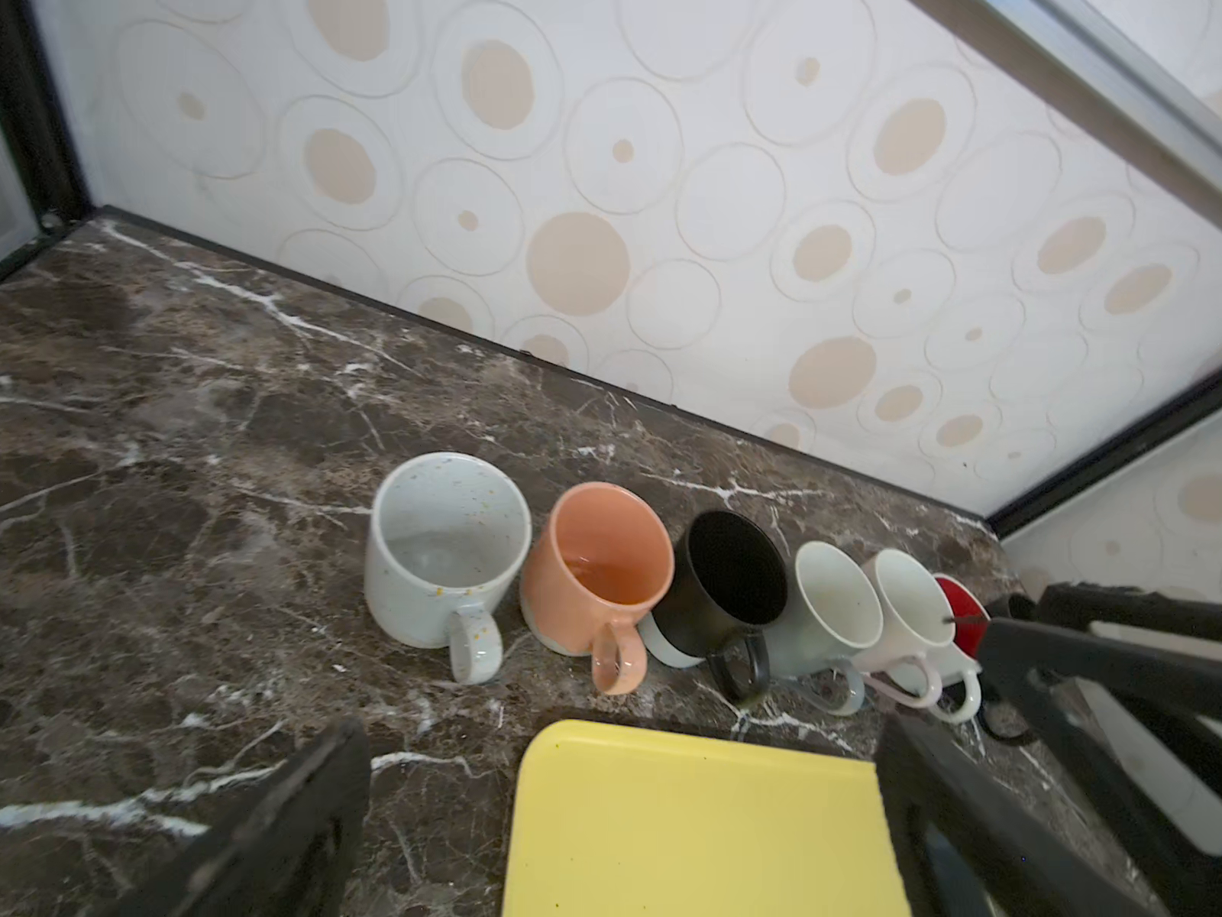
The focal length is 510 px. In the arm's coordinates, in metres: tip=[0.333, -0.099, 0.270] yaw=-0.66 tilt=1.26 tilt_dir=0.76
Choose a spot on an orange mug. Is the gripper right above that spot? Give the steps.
Orange mug: at (596, 571)
Going straight down, the gripper lands at: (403, 907)
Gap right in the picture ~ 0.093 m
Gap up in the picture ~ 0.200 m
Picture right, in the arm's axes = (cos(yaw), sin(yaw)) = (cos(-0.66), sin(-0.66)) = (0.790, -0.613)
Picture up, in the arm's axes = (-sin(yaw), cos(yaw)) = (0.613, 0.790)
Move = gap right * picture right + gap up * picture up = 0.093 * (0.790, -0.613) + 0.200 * (0.613, 0.790) = (0.196, 0.101) m
Goal = tip + move = (0.333, -0.099) + (0.196, 0.101) = (0.529, 0.002) m
Distance to move = sqrt(0.196**2 + 0.101**2) = 0.220 m
Lined up (within 0.02 m)? 0.220 >= 0.02, so no
